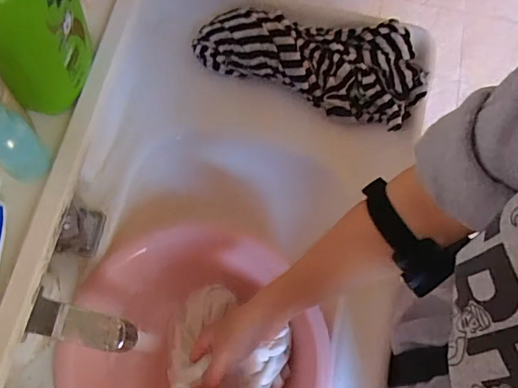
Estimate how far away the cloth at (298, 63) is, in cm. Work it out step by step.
Edges: (198, 31), (428, 83)
Physical size ≈ 32.0 cm
Apparent size = √((428 − 198)² + (83 − 31)²) = 236 px
Focal length ≈ 450 px
Distance from the camera = focal length × physical size ÷ apparent size = 450 × 32.0 ÷ 236 = 61.0 cm
